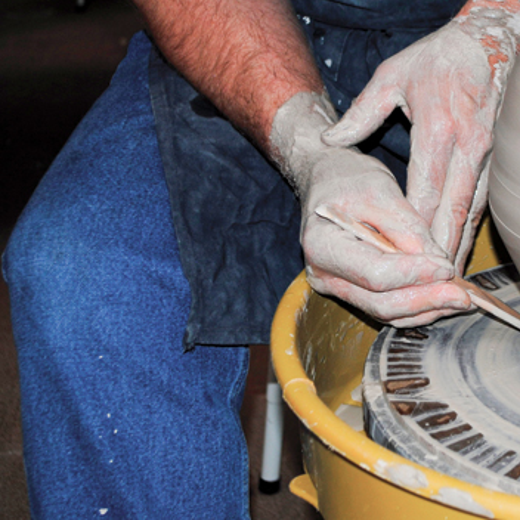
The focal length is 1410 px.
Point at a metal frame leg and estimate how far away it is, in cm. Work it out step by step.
Position in the image: (272, 436)
Endpoints: (271, 492), (272, 365)
Size in pixels = sqrt((272 - 271)^2 + (492 - 365)^2) = 127 px
True size ≈ 11.9 cm
Depth = focal length * true size / size in pixels = 1410 * 11.9 / 127 = 132.1 cm
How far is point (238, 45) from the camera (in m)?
1.101
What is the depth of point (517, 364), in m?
0.925
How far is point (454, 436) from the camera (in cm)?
85.0
